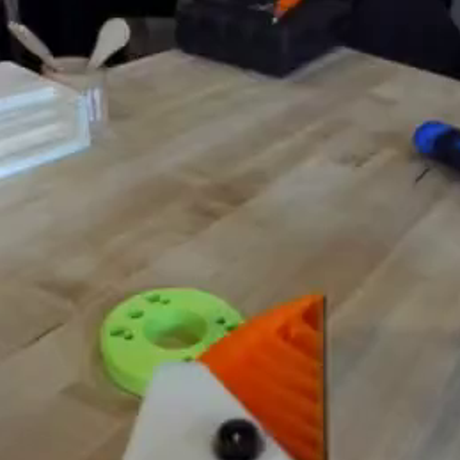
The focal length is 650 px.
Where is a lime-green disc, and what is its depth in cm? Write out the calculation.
Location: (164, 325)
Opposite edges: (104, 365), (211, 295)
Size in the image = √((211 − 104)² + (365 − 295)²) = 128 px
Physical size ≈ 8.3 cm
Depth = focal length × physical size ÷ size in the image = 650 × 8.3 ÷ 128 = 42.1 cm
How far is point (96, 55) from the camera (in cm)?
64.9
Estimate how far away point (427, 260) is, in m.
0.55
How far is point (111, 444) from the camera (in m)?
0.35
